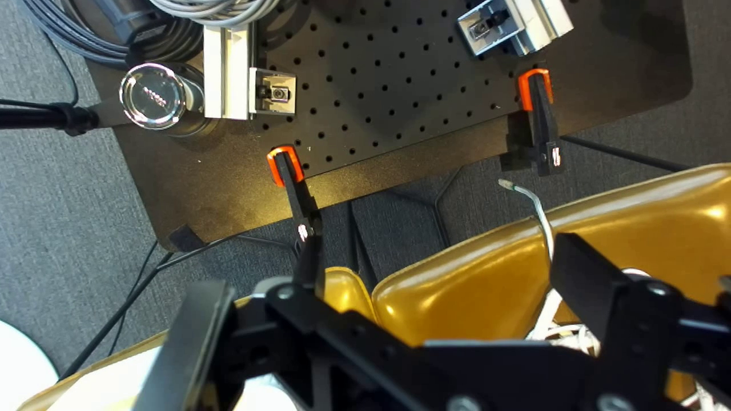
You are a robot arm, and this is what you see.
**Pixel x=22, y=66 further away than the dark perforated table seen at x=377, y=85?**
Yes.

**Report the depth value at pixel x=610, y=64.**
0.464 m.

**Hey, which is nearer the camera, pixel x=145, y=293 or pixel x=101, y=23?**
Pixel x=101, y=23.

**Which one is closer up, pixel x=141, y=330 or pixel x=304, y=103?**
Pixel x=304, y=103.

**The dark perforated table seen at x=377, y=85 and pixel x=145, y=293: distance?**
1.201 m.

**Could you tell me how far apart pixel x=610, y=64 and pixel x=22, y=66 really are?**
1.451 m.

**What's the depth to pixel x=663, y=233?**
0.499 m.

